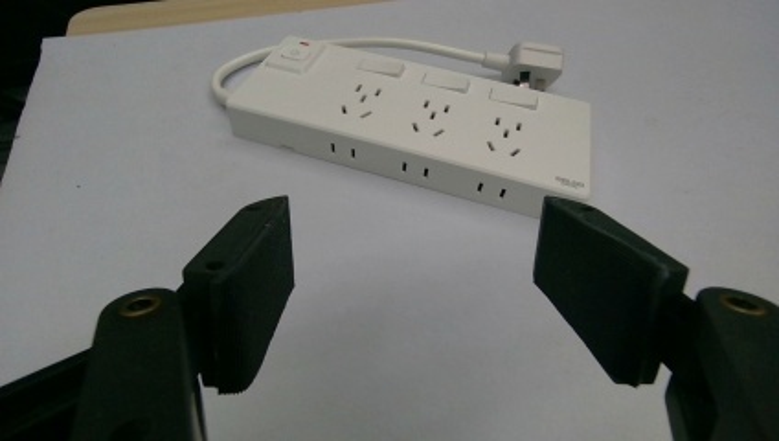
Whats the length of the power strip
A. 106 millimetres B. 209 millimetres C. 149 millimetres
B. 209 millimetres
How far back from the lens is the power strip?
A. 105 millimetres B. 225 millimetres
B. 225 millimetres
